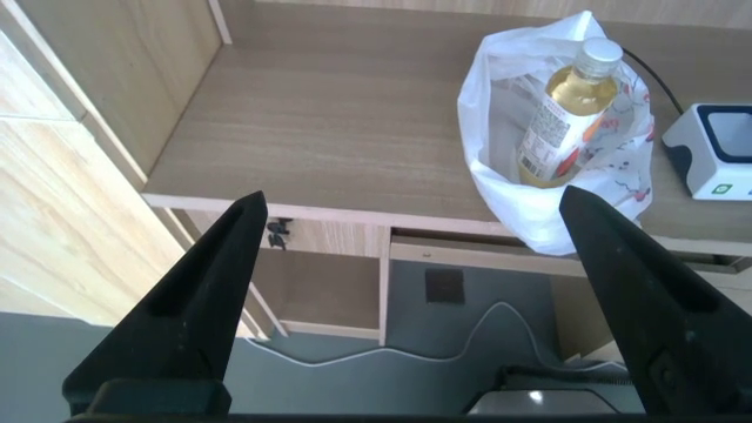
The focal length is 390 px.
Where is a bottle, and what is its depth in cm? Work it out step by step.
Position in the image: (581, 88)
Opposite edges: (543, 98), (596, 128)
Size in the image = √((596 - 543)² + (128 - 98)²) = 61 px
Physical size ≈ 6.5 cm
Depth = focal length × physical size / size in the image = 390 × 6.5 / 61 = 41.6 cm
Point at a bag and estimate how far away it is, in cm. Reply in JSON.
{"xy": [523, 53], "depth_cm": 51.9}
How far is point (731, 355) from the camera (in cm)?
7.1
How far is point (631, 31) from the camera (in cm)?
69.6
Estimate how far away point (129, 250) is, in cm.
63.1
